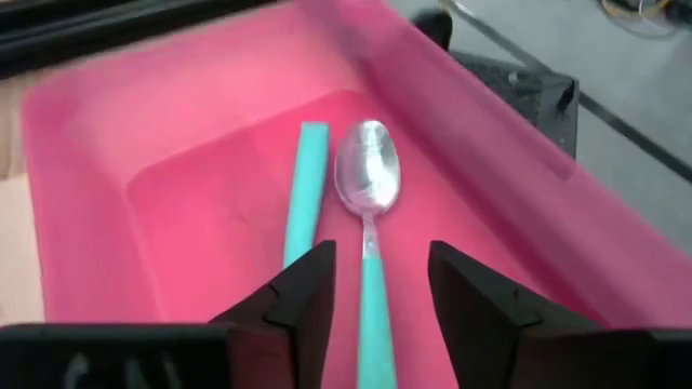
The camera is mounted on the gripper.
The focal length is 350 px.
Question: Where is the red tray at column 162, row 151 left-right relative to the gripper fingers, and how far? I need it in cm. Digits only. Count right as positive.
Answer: -12.7

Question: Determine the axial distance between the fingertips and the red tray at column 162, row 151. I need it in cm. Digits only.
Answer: 11.5

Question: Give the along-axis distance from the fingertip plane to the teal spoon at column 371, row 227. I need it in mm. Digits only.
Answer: 78

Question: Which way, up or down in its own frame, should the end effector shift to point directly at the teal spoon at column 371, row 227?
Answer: down

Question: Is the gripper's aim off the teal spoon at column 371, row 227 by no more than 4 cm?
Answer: Yes.

